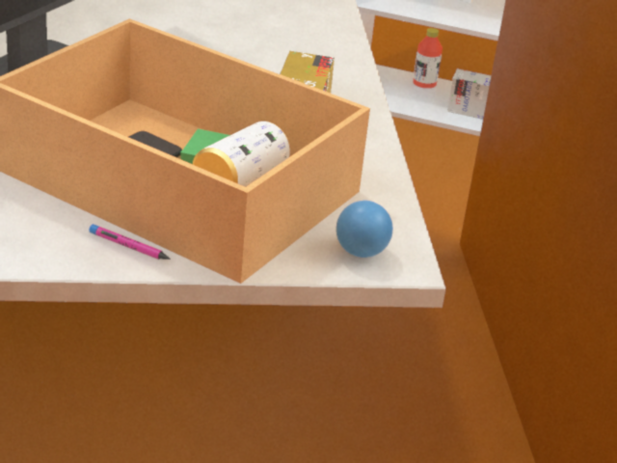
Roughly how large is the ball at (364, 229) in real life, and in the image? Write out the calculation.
Real size ≈ 6.5 cm
Edges: (335, 229), (392, 229)
Size in the image = 392 − 335 = 57 px
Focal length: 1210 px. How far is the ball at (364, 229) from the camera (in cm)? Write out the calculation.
Distance from the camera = focal length × real size / size in the image = 1210 × 6.5 / 57 = 138.0 cm
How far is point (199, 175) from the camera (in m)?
1.320
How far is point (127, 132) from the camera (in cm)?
161.4
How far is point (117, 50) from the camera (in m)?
1.627
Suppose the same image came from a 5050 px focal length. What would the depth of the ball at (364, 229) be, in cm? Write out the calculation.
Distance from the camera = focal length × real size / size in the image = 5050 × 6.5 / 57 = 575.9 cm
